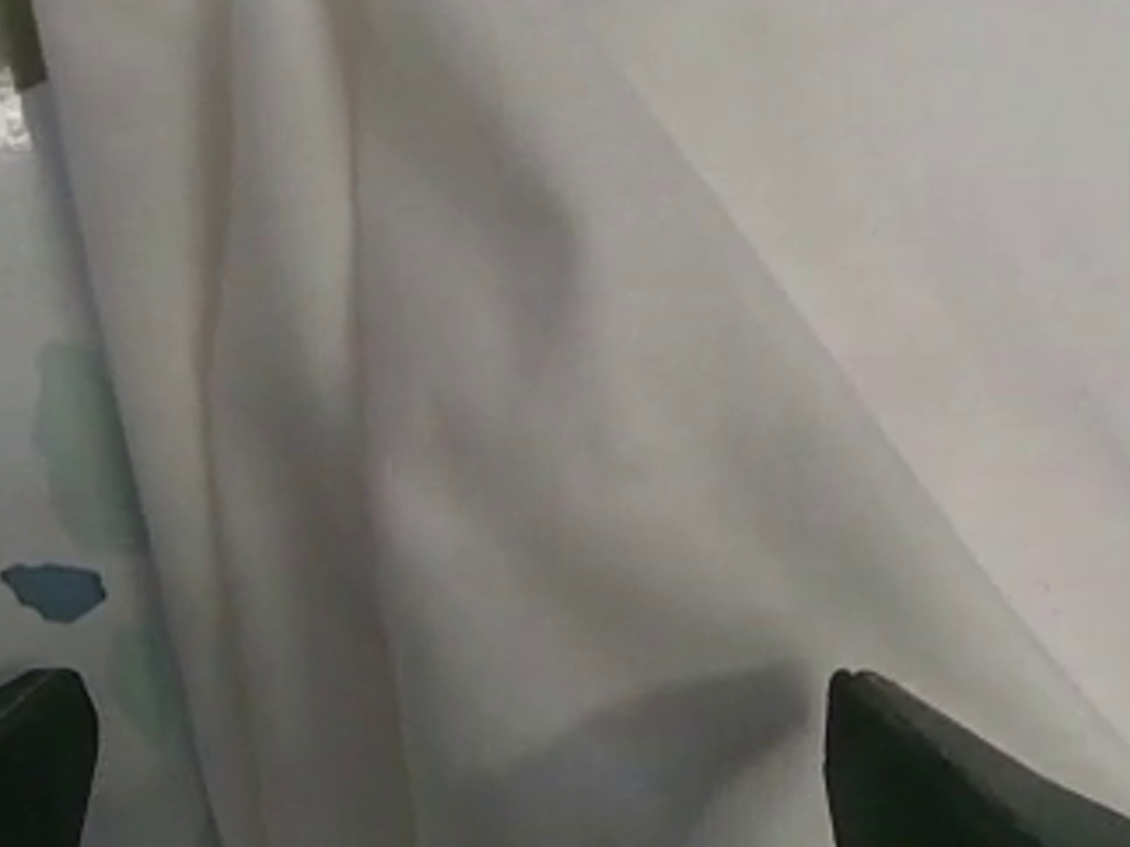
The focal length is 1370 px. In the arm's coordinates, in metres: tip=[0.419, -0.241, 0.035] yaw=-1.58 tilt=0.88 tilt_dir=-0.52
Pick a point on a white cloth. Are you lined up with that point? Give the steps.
White cloth: at (778, 152)
Spot straight below the gripper: (451, 695)
Gap right in the image ≈ 0.044 m
Gap up in the image ≈ 0.061 m
Image right, in the arm's axes = (cos(yaw), sin(yaw)) = (cos(-1.58), sin(-1.58)) = (-0.009, -1.000)
Image up, in the arm's axes = (-sin(yaw), cos(yaw)) = (1.000, -0.009)
Move = gap right × image right + gap up × image up = 0.044 × (-0.009, -1.000) + 0.061 × (1.000, -0.009) = (0.061, -0.045) m
Goal = tip + move = (0.419, -0.241) + (0.061, -0.045) = (0.480, -0.286) m
Distance to move = √(0.061² + (-0.045)²) = 0.076 m
Lined up (within 0.02 m)? 0.076 ≥ 0.02, so no
